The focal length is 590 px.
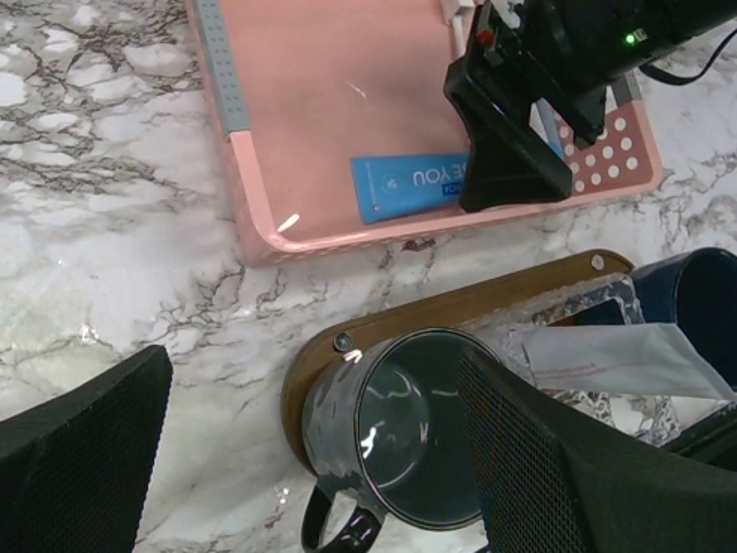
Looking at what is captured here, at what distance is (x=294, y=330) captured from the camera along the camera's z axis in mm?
366

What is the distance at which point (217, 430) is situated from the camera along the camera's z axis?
335mm

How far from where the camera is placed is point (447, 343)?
29.0 cm

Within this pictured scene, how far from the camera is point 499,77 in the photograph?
305 millimetres

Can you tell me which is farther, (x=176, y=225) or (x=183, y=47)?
(x=183, y=47)

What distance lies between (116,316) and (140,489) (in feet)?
0.728

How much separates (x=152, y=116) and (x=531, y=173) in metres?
0.228

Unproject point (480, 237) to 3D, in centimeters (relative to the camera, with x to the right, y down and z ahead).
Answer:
(8.2, -2.9, 44.2)

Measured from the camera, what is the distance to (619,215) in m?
0.509

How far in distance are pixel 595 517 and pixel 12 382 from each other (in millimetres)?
310

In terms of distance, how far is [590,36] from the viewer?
0.292 meters

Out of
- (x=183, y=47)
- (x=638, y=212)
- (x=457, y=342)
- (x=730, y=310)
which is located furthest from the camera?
(x=638, y=212)

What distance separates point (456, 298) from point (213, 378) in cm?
16.3

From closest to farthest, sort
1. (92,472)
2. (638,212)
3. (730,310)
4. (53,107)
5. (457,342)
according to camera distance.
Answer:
(92,472) → (457,342) → (53,107) → (730,310) → (638,212)

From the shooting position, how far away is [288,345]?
363mm

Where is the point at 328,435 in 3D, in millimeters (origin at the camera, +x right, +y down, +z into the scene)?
(-19, 75, 275)

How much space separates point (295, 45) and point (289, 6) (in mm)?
30

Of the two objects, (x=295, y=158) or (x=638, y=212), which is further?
(x=638, y=212)

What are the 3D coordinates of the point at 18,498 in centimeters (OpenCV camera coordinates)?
(-4.7, 3.0, 7.6)

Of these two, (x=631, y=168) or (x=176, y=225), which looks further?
(x=631, y=168)

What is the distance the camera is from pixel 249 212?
0.287m

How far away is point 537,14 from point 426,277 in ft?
0.592

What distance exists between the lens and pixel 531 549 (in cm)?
9.5
